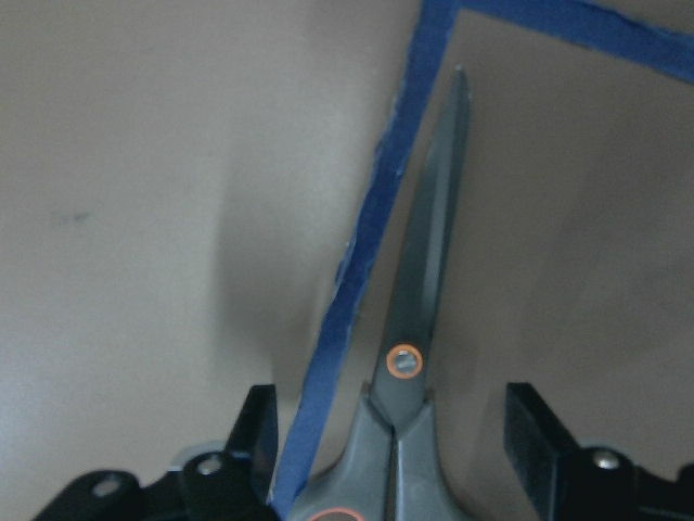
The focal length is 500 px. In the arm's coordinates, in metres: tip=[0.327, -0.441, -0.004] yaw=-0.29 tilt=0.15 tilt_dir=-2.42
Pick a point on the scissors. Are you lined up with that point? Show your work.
Scissors: at (386, 477)
Spot straight below the gripper: (388, 442)
Offset right in the image ≈ -0.001 m
Offset up in the image ≈ -0.008 m
Image right, in the arm's axes = (cos(yaw), sin(yaw)) = (cos(-0.29), sin(-0.29)) = (0.958, -0.286)
Image up, in the arm's axes = (-sin(yaw), cos(yaw)) = (0.286, 0.958)
Move = offset right * image right + offset up * image up = -0.001 * (0.958, -0.286) + (-0.008) * (0.286, 0.958) = (-0.003, -0.007) m
New position = tip + move = (0.327, -0.441) + (-0.003, -0.007) = (0.324, -0.448) m
Distance to move = sqrt((-0.003)^2 + (-0.007)^2) = 0.008 m
Lined up (within 0.02 m)? 0.008 < 0.02, so yes
